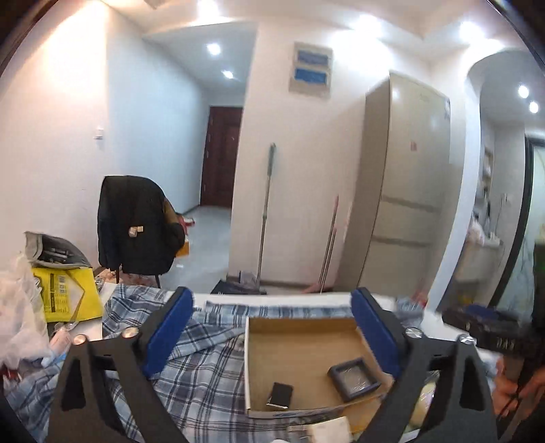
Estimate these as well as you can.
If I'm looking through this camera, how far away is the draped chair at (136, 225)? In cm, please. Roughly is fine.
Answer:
115cm
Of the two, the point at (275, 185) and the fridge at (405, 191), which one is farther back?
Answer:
the point at (275, 185)
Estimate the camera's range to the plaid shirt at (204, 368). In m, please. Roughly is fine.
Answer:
0.25m
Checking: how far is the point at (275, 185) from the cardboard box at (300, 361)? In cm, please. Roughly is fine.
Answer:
139cm
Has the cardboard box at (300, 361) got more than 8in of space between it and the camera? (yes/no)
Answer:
yes
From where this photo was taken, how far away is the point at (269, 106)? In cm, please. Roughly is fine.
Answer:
140cm
